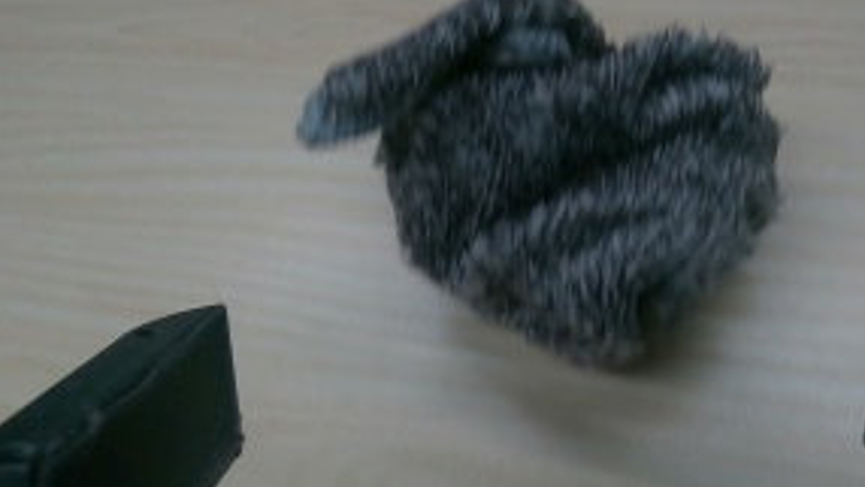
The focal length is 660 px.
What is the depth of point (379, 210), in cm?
22.3
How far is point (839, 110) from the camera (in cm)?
20.7
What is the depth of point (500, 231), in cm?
15.3
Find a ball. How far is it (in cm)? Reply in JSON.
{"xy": [564, 176], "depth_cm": 15.4}
